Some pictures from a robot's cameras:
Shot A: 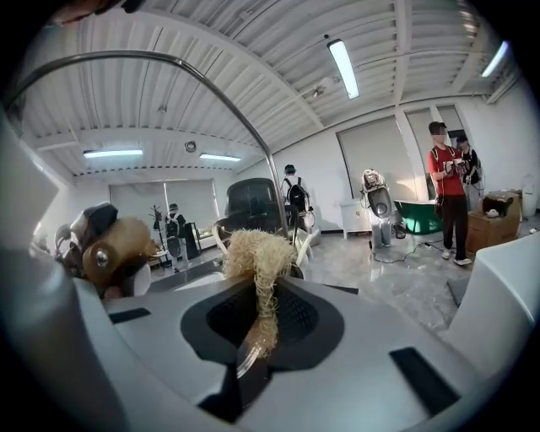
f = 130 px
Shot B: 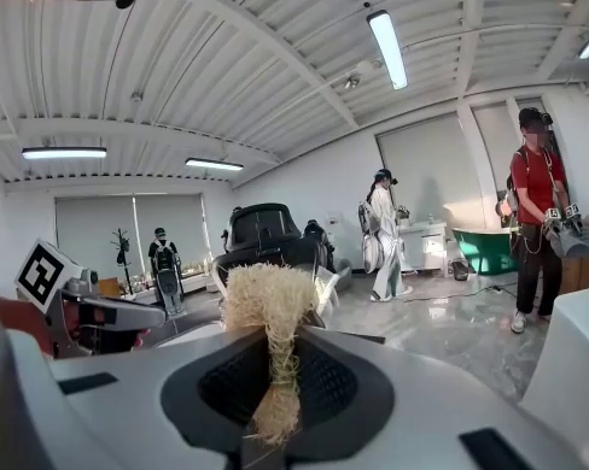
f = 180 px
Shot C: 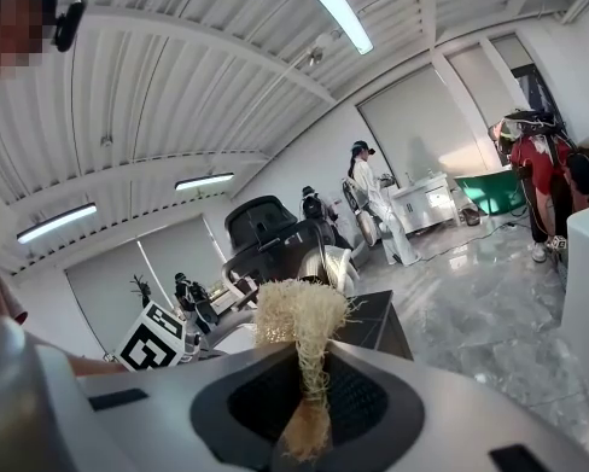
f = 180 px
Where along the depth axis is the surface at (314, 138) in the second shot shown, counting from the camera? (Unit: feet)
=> roughly 11.6 feet
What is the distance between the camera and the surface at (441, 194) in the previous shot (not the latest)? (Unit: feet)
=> roughly 8.4 feet
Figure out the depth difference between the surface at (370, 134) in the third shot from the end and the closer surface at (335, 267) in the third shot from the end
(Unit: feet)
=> roughly 2.1 feet
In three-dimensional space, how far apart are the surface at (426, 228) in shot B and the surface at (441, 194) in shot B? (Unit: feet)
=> roughly 2.8 feet
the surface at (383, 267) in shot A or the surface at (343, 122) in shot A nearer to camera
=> the surface at (383, 267) in shot A
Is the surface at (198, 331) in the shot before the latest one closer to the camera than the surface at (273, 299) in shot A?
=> no
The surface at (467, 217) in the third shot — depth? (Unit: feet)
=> roughly 6.0 feet
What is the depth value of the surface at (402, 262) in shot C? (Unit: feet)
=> roughly 6.5 feet
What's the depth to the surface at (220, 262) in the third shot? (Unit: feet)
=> roughly 15.0 feet
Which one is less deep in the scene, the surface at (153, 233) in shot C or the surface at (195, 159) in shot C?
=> the surface at (195, 159) in shot C
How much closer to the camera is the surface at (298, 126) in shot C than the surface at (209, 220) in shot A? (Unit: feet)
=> 3.0 feet
